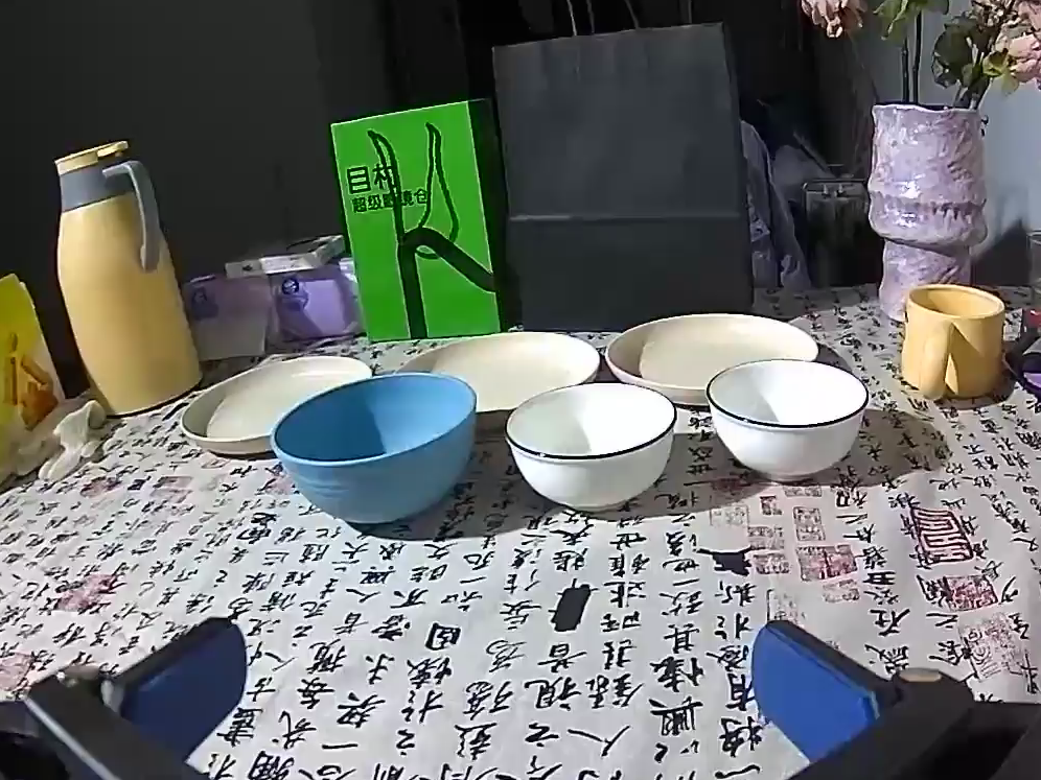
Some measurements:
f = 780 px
How wide should I open the fingers to get around the blue bowl?
Options: 6.2 centimetres | 13.1 centimetres
13.1 centimetres
Find the real distance, not the image one, between the blue bowl at (x=374, y=426) and the green bag at (x=421, y=186).
Options: 36.6 centimetres | 22.6 centimetres | 59.2 centimetres
36.6 centimetres
how far is the yellow mug at (x=955, y=327) from the black paper bag at (x=618, y=130) in real life
Options: 159.0 centimetres | 40.2 centimetres | 80.0 centimetres
40.2 centimetres
Is the blue bowl or the green bag at (x=421, y=186) the nearer one?
Options: the green bag | the blue bowl
the blue bowl
